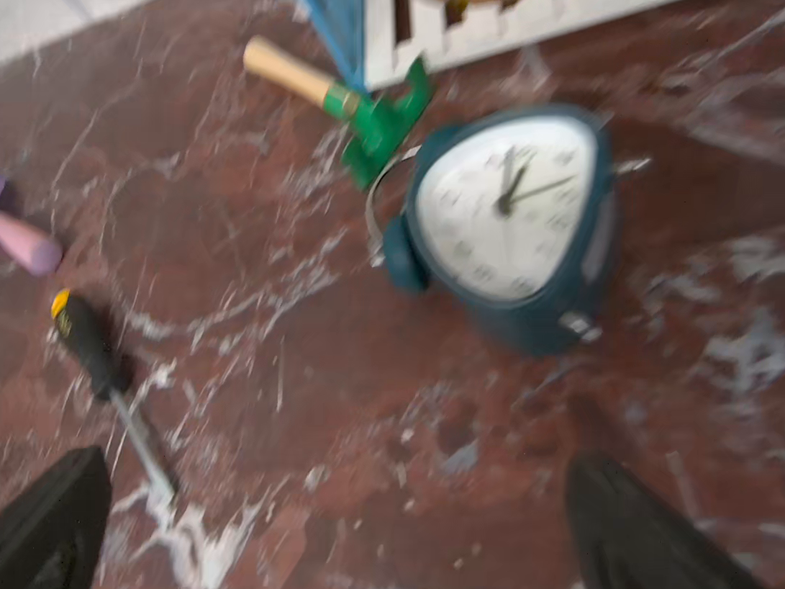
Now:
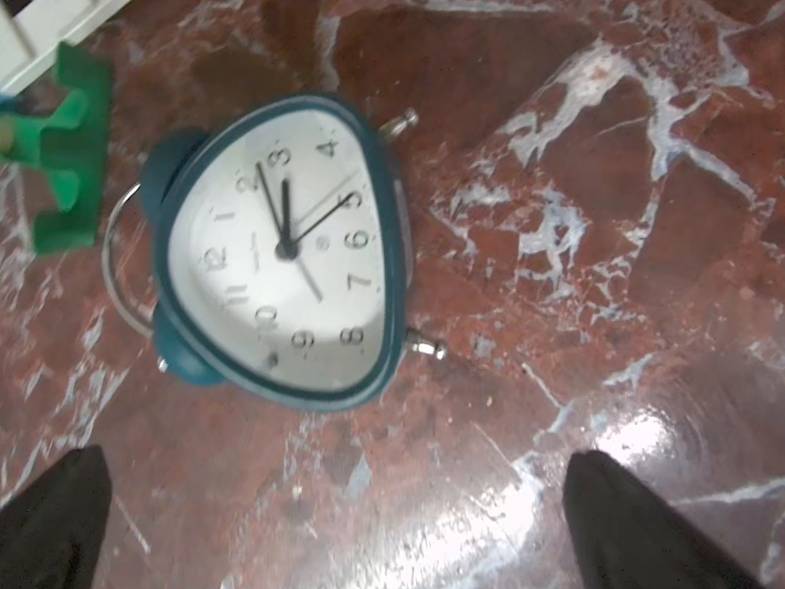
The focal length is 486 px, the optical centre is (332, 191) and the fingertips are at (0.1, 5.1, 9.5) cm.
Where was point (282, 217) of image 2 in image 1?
[509, 190]
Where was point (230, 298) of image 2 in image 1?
[446, 227]
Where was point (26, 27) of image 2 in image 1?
[399, 54]
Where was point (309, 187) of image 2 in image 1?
[538, 176]
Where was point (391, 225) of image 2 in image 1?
[587, 225]
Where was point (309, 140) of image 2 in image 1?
[557, 145]
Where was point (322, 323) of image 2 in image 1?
[505, 267]
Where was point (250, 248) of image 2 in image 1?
[476, 201]
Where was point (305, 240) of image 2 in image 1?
[518, 211]
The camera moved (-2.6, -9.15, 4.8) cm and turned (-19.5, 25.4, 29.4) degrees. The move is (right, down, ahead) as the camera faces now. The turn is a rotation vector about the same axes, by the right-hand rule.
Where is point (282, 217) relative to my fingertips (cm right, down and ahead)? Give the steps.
Match in image 1: (509, 190)
Lens distortion: small
With the camera's turn undone = (509, 190) rotated by (19.5, -25.4, -29.4) degrees = (231, -9)
Shift in y = -9 − 217 = -226 px
Pixels from centre = -9 − 191 = -200 px
Depth = (focal length × move down − pixels from centre × move ahead) / shift = (486 × (-9.15) − (-200) × 4.8) / (-226) = (-4446.9 − (-960)) / (-226) = -3486.9 / (-226) = 15.4 cm
Right of the camera = (x − centre x) × depth / focal length = (282 − 332) × 15.4 / 486 = -1.6 cm
Down from the camera = (y − centre y) × depth / focal length = (217 − 191) × 15.4 / 486 = 0.8 cm
Offset = (right, down, depth) − fingertips = (-1.6, 0.8, 15.4) − (0.1, 5.1, 9.5) = (-1.7, -4.3, 5.9) cm
If I closed now, would that point be between the fingertips? no
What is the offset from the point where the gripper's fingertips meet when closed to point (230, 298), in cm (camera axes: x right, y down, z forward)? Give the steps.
Match in image 1: (446, 227)
Lens distortion: small
With the camera's turn undone = (446, 227) rotated by (19.5, -25.4, -29.4) degrees = (193, 56)
Shift in y = 56 − 298 = -242 px
Pixels from centre = 56 − 191 = -135 px
Depth = (focal length × move down − pixels from centre × move ahead) / shift = (486 × (-9.15) − (-135) × 4.8) / (-242) = (-4446.9 − (-648)) / (-242) = -3798.9 / (-242) = 15.7 cm
Right of the camera ≈ -3.3 cm
Down from the camera ≈ 3.2 cm
Offset = (right, down, depth) − fingertips = (-3.3, 3.2, 15.7) − (0.1, 5.1, 9.5) = (-3.4, -1.9, 6.2) cm
If I closed now, would that point be between the fingertips? no
